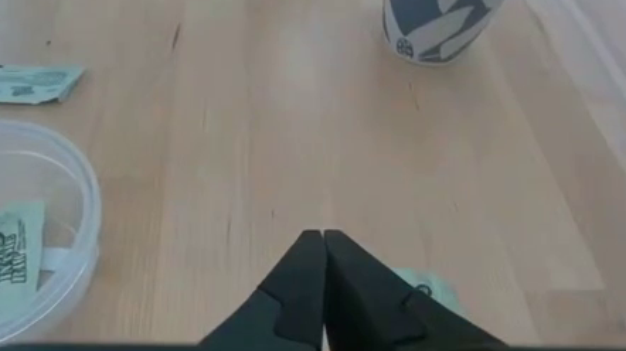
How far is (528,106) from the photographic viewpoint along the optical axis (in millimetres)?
328

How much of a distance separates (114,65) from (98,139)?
2.59 inches

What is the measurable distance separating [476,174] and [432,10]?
10.7 centimetres

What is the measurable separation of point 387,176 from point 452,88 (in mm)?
97

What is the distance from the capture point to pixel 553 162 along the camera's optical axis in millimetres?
300

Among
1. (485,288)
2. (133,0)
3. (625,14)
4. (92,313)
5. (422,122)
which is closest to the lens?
(92,313)

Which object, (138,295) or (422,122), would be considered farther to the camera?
(422,122)

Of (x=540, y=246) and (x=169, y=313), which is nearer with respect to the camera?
(x=169, y=313)

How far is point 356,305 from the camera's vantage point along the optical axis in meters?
0.076

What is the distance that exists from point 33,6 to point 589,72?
422 mm

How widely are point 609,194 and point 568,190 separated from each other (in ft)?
0.083

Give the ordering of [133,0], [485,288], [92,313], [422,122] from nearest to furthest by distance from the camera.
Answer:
[92,313] < [485,288] < [422,122] < [133,0]

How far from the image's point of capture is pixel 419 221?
262mm

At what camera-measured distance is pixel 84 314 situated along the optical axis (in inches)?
8.13

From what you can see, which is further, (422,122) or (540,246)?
(422,122)

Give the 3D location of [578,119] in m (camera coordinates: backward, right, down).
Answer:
(-0.327, 0.181, -0.038)

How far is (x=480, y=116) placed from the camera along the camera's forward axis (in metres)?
0.316

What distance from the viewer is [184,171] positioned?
0.261m

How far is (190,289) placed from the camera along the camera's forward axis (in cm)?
22.1

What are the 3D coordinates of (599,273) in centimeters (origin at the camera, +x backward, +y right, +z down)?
(-25.7, 15.4, 5.3)

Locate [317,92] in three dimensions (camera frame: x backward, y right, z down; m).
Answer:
(-0.312, 0.003, -0.056)

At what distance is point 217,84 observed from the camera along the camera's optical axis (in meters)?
0.305

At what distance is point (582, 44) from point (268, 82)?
0.255 m
